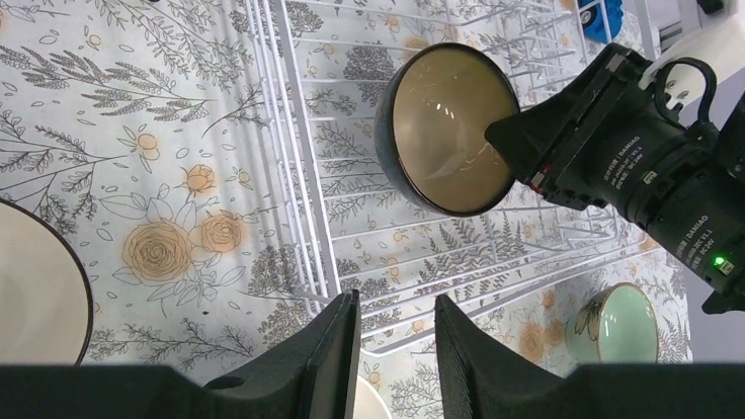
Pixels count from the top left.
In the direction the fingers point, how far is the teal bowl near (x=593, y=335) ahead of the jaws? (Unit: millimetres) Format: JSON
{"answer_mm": 127}
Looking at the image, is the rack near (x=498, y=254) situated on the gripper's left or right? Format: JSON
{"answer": "right"}
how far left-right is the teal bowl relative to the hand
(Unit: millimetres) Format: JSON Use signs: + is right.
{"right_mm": 195}
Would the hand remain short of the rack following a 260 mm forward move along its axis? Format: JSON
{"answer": false}
